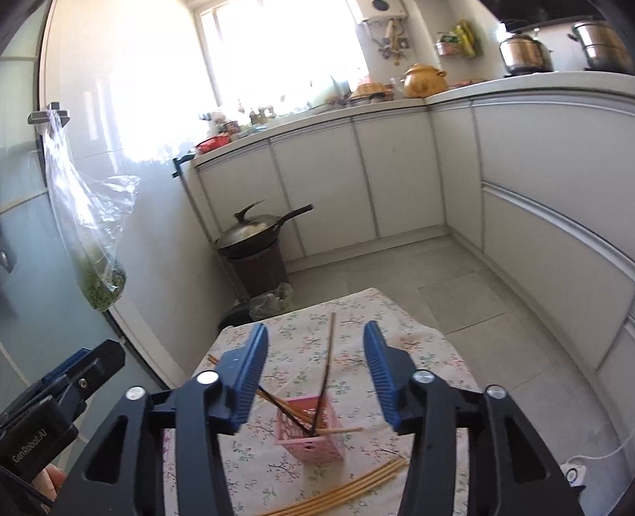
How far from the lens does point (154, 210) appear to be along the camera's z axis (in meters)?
0.759

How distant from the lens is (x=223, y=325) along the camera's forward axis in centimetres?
104.2

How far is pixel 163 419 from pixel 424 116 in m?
1.349

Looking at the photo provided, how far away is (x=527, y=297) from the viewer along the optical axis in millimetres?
685

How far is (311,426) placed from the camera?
292 mm

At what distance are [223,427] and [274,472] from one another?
365mm

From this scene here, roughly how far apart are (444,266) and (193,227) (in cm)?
116.3

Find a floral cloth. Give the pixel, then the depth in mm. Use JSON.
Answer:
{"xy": [408, 324], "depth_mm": 526}

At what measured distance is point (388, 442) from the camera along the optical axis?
298 mm

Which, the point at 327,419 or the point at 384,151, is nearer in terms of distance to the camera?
the point at 327,419

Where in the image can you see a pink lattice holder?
(311,433)

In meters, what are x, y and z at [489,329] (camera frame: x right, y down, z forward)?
(0.585, 0.237, 0.695)

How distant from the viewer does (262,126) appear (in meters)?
1.465

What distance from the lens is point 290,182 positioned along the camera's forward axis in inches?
46.78

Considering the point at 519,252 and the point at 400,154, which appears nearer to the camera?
the point at 519,252

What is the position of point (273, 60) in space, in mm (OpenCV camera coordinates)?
(-316, -1433, 1403)

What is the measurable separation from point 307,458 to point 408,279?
0.937 metres

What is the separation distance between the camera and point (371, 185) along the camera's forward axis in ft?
3.934

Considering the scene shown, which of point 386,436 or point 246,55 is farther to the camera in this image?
point 246,55
